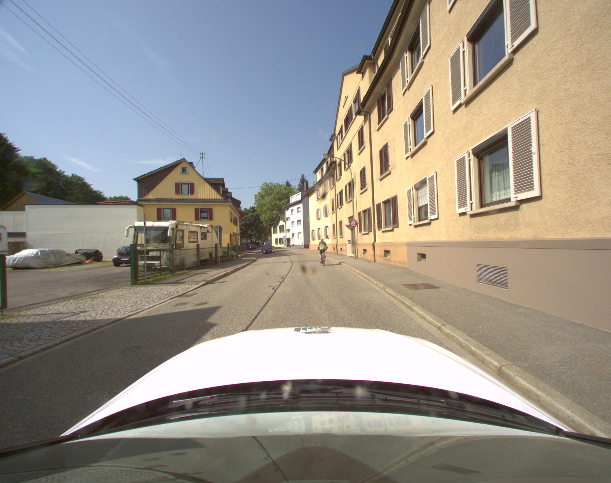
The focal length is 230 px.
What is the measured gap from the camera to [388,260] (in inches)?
475

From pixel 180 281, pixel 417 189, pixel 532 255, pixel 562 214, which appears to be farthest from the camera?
pixel 180 281

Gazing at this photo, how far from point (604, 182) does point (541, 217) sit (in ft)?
3.25

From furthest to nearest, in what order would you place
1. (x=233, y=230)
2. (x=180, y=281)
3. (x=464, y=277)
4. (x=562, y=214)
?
1. (x=233, y=230)
2. (x=180, y=281)
3. (x=464, y=277)
4. (x=562, y=214)

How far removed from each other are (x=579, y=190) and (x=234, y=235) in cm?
3009

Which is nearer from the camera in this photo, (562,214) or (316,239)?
(562,214)

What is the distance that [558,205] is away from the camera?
374 centimetres

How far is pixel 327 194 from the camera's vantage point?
95.3 feet

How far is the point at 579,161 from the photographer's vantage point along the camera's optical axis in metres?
3.41

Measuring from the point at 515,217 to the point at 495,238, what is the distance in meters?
0.72

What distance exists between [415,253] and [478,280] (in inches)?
146

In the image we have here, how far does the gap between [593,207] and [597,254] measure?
663 millimetres

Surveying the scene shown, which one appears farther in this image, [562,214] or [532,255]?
[532,255]

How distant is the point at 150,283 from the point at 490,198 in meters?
12.1

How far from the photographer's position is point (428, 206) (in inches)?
316

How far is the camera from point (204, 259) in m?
15.7

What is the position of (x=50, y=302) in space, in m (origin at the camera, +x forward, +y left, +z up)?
(6.68, 7.58, -1.80)

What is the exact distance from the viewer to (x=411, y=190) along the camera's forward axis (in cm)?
938

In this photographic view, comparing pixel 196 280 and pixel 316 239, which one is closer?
pixel 196 280

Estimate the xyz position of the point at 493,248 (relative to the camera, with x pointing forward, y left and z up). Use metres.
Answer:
(5.06, -4.08, -0.19)

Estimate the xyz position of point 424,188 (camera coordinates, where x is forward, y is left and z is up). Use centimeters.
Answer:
(863, -433, 191)

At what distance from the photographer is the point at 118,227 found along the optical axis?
70.2 ft

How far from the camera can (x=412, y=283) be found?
7202mm
